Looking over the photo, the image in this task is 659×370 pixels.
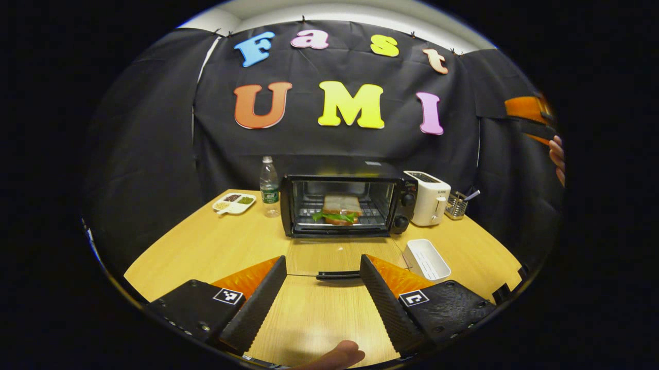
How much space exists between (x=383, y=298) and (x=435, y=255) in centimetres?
31.1

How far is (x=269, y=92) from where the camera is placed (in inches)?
26.33

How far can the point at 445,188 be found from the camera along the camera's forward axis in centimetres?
41.4

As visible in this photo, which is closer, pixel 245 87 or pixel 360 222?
pixel 360 222

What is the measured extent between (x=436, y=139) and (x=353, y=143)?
0.486m

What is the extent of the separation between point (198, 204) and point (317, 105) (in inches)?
35.09

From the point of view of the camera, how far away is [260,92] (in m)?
0.664

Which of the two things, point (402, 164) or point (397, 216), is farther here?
point (402, 164)

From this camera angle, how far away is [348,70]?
2.124 ft

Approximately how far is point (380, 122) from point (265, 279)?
0.852 metres

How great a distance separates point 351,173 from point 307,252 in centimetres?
24.0

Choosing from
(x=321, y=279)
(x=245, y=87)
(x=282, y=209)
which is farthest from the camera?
(x=245, y=87)

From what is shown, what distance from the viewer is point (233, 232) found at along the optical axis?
16.13 inches

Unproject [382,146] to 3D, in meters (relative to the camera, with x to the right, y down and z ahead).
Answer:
(0.278, -0.244, 0.769)

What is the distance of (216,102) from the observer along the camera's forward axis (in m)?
0.624

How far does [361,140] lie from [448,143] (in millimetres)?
533

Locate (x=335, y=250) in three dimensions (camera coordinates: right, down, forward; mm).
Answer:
(21, 171, 379)

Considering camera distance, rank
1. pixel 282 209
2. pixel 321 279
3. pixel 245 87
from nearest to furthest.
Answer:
pixel 321 279 → pixel 282 209 → pixel 245 87

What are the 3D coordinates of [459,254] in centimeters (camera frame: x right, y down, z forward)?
(36.8, 20.7, 31.1)

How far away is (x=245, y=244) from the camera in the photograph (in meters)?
0.369

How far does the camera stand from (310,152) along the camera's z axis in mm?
780

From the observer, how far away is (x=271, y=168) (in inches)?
19.39
